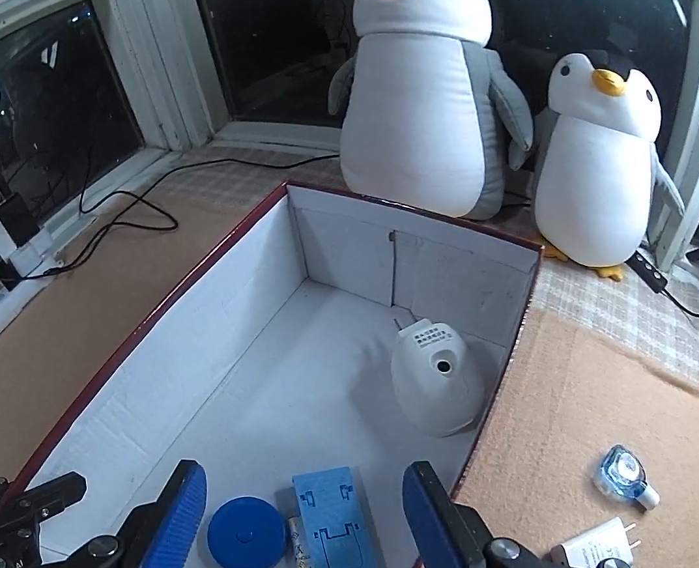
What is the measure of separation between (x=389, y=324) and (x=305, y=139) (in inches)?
14.26

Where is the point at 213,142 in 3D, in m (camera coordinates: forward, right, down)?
(0.639, -0.224, -0.252)

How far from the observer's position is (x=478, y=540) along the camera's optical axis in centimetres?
7.1

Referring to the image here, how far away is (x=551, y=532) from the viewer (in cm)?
19.6

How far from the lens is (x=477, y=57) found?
0.306 meters

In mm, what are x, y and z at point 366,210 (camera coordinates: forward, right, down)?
(280, 12, -52)

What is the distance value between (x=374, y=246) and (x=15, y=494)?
0.288 meters

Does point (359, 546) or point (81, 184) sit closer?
point (359, 546)

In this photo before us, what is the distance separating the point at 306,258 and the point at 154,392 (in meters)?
0.173

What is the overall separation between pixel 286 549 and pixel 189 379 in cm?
13.3

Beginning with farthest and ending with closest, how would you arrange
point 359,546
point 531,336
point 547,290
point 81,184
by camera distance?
point 81,184 → point 547,290 → point 531,336 → point 359,546

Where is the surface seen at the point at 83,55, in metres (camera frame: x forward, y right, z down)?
(0.454, -0.386, -0.387)

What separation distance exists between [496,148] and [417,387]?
0.255 meters

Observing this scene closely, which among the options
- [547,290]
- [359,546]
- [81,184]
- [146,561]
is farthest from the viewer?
[81,184]

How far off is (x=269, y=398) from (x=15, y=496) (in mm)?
188

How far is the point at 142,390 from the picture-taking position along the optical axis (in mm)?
217

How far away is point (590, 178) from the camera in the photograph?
301mm

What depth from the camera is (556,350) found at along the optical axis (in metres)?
0.296

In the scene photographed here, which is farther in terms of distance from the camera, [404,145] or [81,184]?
[81,184]

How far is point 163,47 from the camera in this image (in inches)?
20.06

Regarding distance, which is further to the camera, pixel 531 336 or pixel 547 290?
pixel 547 290

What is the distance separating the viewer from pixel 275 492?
0.229 meters

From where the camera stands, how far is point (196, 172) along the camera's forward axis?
564 millimetres
